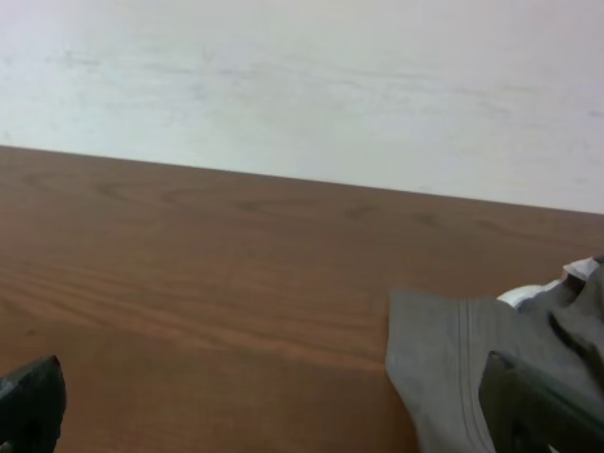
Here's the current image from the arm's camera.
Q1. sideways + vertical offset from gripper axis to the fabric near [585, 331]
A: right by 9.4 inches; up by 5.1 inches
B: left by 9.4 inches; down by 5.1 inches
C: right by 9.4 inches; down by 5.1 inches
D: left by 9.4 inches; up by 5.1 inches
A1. C

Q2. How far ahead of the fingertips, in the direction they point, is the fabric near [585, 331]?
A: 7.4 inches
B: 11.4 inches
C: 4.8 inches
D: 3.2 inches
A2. A

